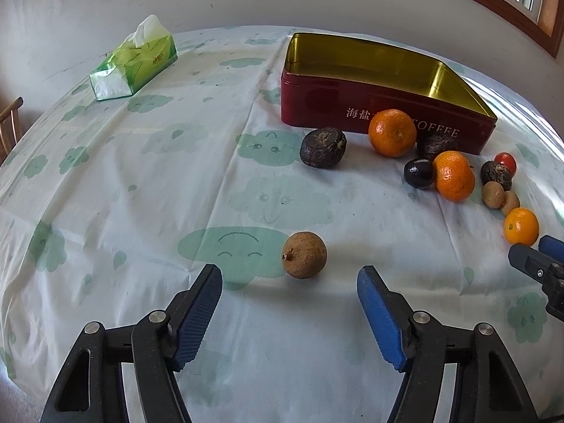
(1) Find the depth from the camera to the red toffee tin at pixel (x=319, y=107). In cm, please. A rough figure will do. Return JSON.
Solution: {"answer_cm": 20}
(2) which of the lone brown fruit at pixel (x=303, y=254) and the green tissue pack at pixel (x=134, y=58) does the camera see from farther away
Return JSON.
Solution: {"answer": "green tissue pack"}
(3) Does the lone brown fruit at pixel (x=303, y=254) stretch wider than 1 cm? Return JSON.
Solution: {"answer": true}
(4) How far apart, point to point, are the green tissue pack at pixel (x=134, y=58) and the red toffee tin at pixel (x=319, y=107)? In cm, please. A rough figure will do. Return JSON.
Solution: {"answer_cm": 28}
